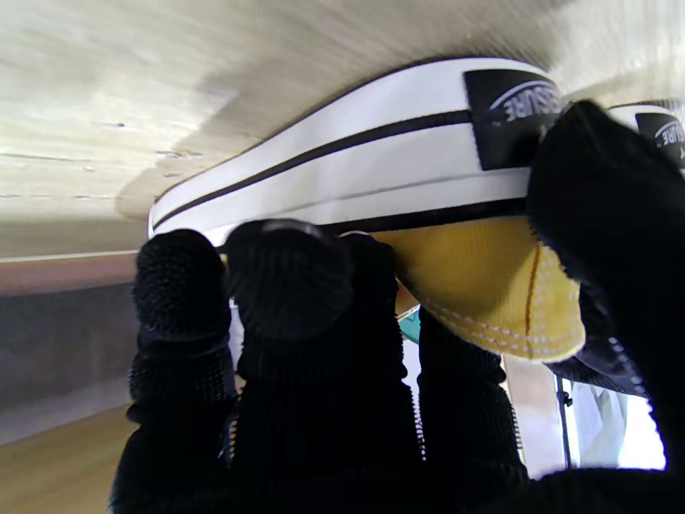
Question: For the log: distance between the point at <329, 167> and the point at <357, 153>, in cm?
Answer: 1.0 centimetres

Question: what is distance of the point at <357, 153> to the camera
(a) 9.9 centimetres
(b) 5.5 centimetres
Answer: (a)

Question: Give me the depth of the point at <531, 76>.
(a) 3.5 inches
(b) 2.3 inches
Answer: (a)

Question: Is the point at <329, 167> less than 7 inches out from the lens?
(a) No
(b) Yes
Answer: (b)

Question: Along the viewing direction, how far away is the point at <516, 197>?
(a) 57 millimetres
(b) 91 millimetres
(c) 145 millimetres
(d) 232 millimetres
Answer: (b)

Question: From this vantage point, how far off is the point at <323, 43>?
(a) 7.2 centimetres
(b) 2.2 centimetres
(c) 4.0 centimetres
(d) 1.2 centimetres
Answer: (a)

